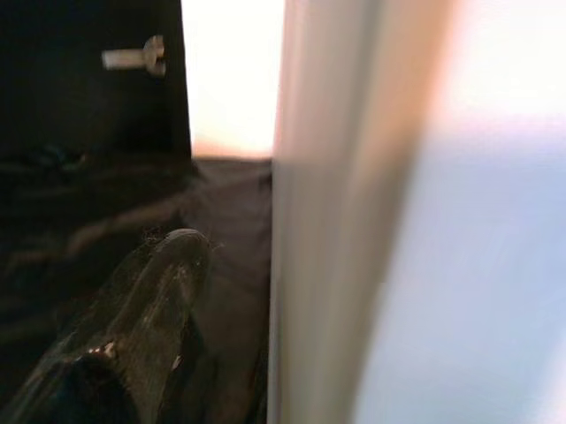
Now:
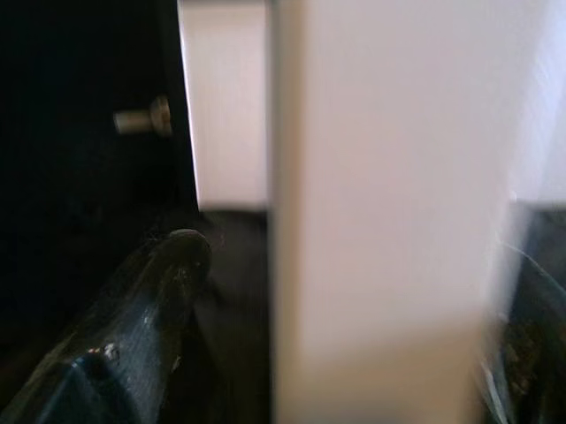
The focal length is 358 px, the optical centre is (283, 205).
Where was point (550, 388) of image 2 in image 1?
out of view
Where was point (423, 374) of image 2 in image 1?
out of view
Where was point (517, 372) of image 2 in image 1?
out of view
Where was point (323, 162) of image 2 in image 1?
out of view
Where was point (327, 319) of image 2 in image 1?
out of view
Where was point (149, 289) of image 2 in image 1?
on the gripper
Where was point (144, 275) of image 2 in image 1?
on the gripper
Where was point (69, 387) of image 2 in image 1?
on the gripper
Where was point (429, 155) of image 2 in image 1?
out of view
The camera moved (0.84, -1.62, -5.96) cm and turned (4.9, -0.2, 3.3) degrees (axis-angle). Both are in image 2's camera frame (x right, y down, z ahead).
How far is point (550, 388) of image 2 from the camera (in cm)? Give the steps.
Match in image 1: out of view, so can't triangulate
Depth ≈ 6.5 cm
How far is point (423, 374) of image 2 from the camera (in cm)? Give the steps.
Match in image 1: out of view, so can't triangulate
Depth ≈ 6.2 cm
